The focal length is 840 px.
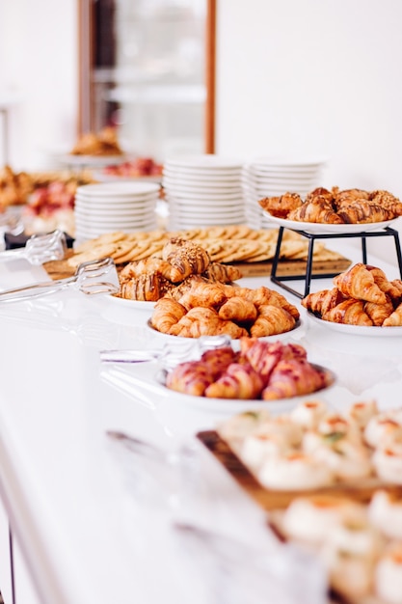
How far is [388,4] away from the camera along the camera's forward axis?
188cm

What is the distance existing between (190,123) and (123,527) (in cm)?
301

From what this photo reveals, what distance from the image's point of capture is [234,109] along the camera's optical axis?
298cm

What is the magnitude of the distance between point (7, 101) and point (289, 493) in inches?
246

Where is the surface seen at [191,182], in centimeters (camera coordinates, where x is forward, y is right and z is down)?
(204, -2, -29)

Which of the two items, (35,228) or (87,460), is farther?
(35,228)

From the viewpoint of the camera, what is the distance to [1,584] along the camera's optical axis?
38.5 inches

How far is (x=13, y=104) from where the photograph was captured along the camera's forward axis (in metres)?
6.67

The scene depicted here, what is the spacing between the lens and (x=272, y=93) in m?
2.63

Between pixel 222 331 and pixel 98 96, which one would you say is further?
pixel 98 96

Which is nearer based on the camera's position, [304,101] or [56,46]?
[304,101]

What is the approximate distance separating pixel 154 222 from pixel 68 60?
3.45 m

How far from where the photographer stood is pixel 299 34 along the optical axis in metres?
2.40

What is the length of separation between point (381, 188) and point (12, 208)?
124 centimetres

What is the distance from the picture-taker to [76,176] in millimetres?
3045

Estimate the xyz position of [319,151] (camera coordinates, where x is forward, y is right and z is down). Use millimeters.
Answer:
(2314, 327, -413)

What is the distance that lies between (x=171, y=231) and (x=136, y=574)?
1.54 meters

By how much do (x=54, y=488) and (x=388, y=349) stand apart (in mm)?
605

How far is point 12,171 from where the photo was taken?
9.16ft

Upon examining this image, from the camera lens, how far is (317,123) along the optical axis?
231 cm

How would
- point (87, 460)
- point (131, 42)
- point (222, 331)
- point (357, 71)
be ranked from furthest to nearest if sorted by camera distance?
point (131, 42), point (357, 71), point (222, 331), point (87, 460)

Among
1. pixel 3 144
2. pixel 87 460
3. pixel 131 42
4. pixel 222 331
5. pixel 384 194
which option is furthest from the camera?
pixel 3 144

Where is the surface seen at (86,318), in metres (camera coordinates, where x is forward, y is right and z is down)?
(1.36, -0.19, 0.03)
